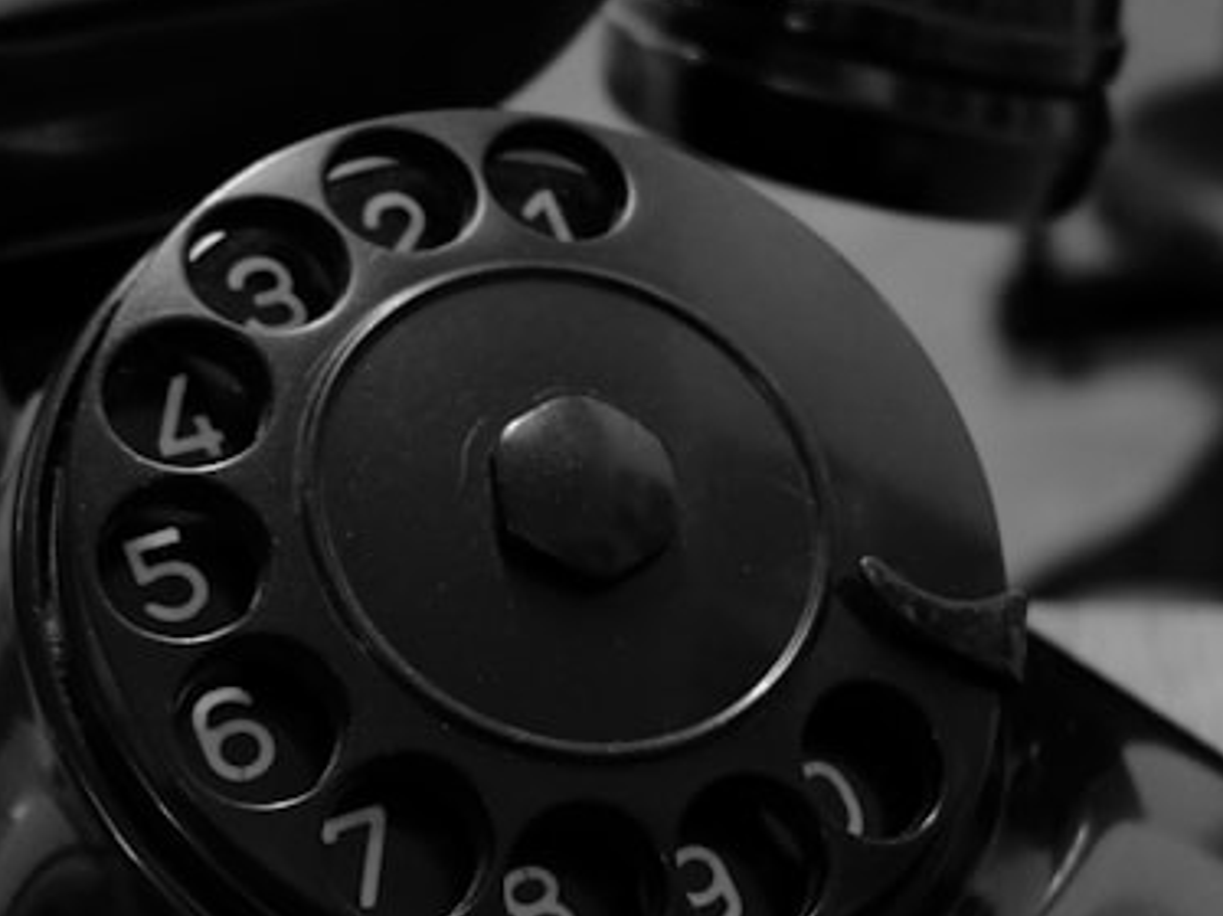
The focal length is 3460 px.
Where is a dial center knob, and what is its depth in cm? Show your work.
Pixel: (567, 511)
Opposite edges: (338, 374), (796, 649)
Span in pixels = √((796 − 338)² + (649 − 374)²) = 534 px
Physical span ≈ 4.5 cm
Distance = focal length × physical span ÷ span in pixels = 3460 × 4.5 ÷ 534 = 29.2 cm
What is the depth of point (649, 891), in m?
0.289
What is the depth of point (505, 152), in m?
0.310
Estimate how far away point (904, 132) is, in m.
0.360
